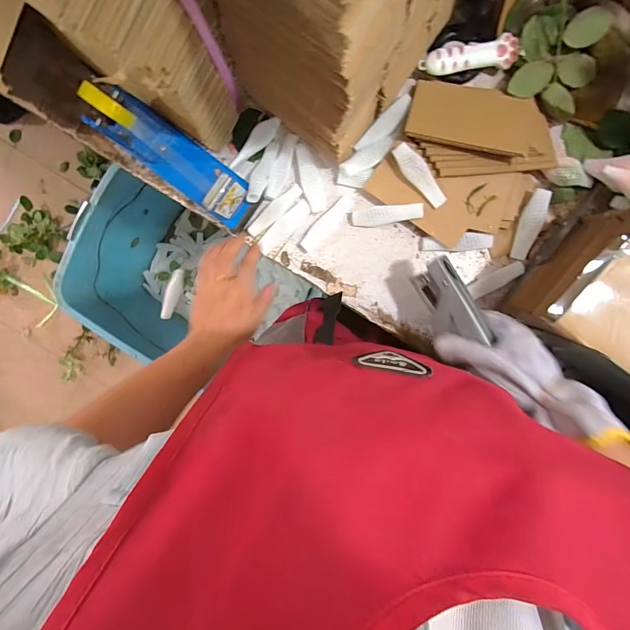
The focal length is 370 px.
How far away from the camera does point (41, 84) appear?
0.422m

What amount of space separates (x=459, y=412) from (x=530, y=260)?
0.378 meters

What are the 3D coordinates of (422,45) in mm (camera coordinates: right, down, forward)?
(120, -301, 408)

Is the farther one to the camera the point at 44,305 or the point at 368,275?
the point at 44,305

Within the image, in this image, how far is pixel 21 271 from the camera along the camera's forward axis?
140.8 centimetres

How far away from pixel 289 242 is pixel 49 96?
0.330 meters

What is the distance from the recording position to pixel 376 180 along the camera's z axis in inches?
18.27

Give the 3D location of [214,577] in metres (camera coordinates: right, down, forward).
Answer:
(-0.033, 0.085, 0.119)

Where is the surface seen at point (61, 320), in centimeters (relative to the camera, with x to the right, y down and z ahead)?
(-100.8, 2.3, 145.6)

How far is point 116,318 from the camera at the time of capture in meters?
1.069

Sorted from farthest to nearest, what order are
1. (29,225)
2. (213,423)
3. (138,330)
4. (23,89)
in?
(29,225)
(138,330)
(23,89)
(213,423)

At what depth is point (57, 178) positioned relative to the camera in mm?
1377

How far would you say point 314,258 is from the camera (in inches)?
19.42

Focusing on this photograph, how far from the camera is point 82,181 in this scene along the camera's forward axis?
1354 millimetres

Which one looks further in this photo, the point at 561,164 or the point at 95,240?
the point at 95,240

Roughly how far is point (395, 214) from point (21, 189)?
1587 millimetres

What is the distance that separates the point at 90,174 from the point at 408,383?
60.20 inches

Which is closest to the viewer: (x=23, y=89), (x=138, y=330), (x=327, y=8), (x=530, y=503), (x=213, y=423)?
(x=530, y=503)

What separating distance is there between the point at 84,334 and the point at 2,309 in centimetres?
37.0

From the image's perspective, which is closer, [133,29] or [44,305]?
[133,29]

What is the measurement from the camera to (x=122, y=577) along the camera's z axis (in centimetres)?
11.8

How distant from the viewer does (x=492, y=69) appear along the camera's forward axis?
456 millimetres

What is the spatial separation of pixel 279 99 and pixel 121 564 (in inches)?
16.12
